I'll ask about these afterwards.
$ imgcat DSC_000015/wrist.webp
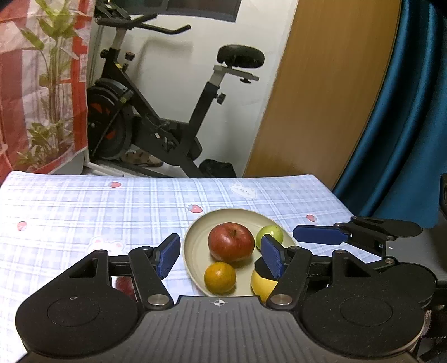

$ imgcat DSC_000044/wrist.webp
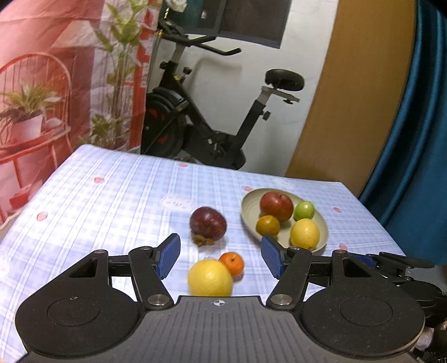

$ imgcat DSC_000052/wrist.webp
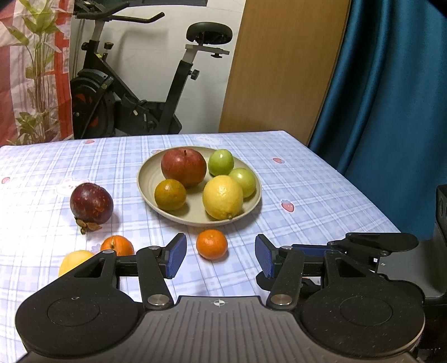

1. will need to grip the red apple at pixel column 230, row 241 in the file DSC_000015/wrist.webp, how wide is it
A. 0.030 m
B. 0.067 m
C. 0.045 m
B
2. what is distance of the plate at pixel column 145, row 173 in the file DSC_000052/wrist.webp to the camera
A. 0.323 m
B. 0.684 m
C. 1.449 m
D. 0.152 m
A
